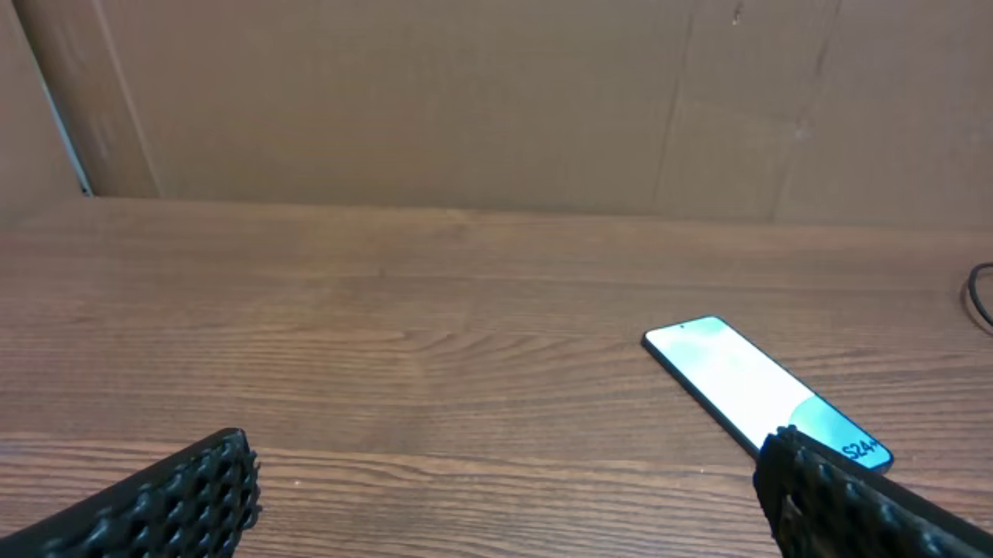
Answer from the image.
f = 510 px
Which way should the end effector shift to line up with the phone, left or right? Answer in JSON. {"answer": "right"}
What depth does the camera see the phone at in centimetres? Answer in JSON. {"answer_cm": 34.5}
